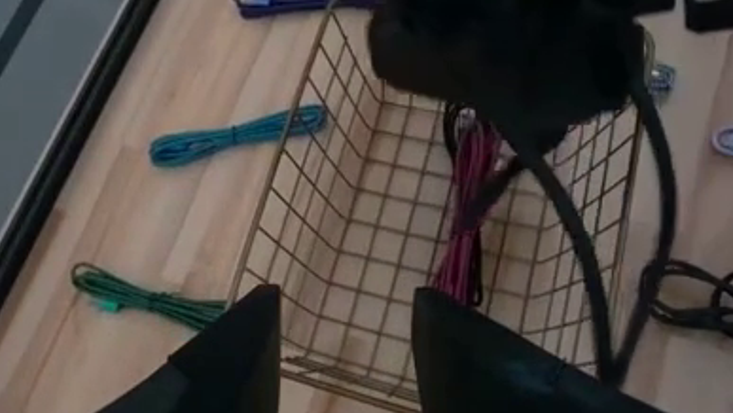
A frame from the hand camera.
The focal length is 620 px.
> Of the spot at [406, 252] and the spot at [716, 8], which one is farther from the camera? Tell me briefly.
The spot at [406, 252], it's more distant.
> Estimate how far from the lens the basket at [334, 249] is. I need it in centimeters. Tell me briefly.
Estimated at 51.2 centimeters.
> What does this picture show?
A dark gripper is over a wire basket holding pink and black bundled cords, with more bundled cords, including blue and green ones, on the wooden surface around it.
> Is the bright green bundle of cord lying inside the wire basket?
No, the green bundle is outside the basket, on the wooden surface.
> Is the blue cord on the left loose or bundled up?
It is bundled up and held together around its middle.
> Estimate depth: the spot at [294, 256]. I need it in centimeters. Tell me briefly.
About 51.4 centimeters.
